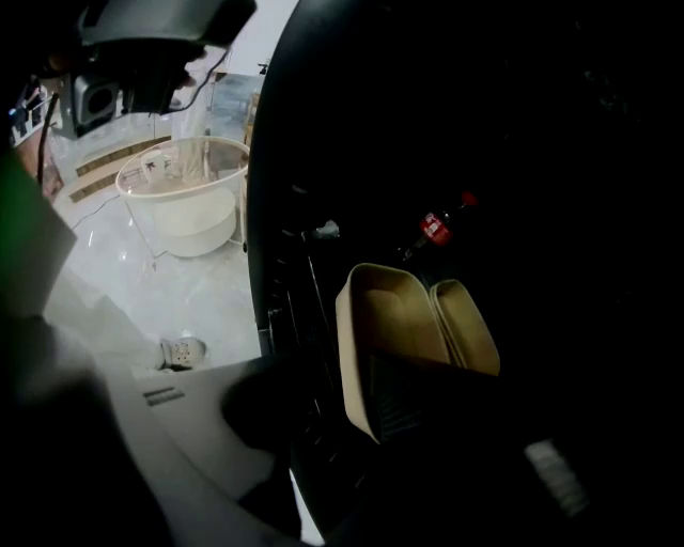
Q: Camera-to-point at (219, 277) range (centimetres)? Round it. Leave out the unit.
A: 72
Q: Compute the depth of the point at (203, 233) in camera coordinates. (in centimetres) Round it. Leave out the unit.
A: 65
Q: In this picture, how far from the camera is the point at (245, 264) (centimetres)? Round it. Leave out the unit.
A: 81
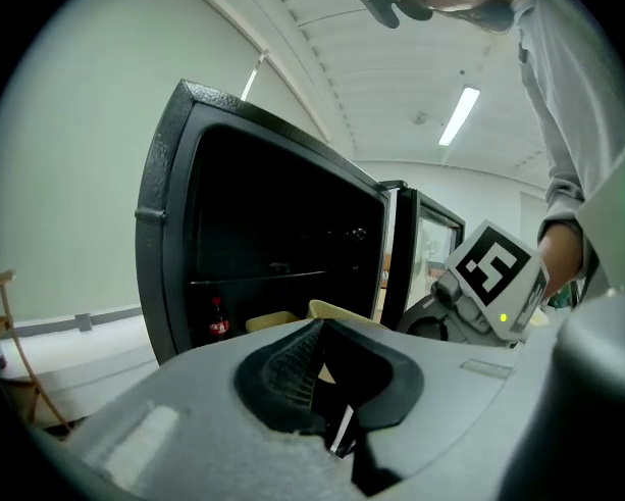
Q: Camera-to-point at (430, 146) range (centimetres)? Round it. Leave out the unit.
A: 200
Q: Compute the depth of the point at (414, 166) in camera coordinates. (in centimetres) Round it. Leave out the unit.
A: 246
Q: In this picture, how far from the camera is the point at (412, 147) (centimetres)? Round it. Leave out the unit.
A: 221
